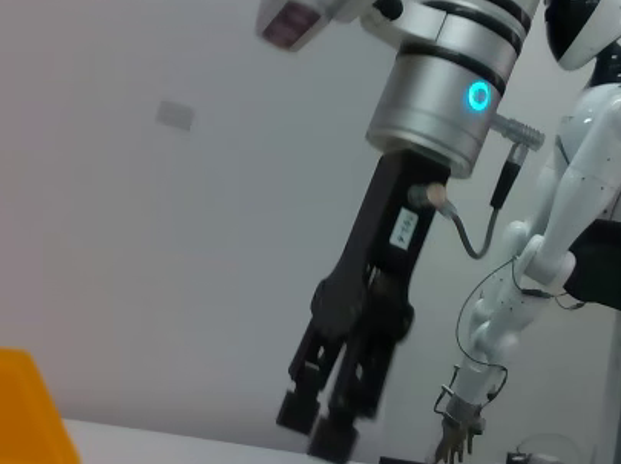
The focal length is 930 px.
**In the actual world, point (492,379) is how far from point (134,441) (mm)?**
1225 millimetres

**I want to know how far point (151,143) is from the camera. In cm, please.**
77.7 centimetres

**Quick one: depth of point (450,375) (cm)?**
258.8 centimetres

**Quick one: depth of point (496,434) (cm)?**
259.8 centimetres

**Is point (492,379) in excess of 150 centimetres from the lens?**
yes

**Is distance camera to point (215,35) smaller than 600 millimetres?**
no

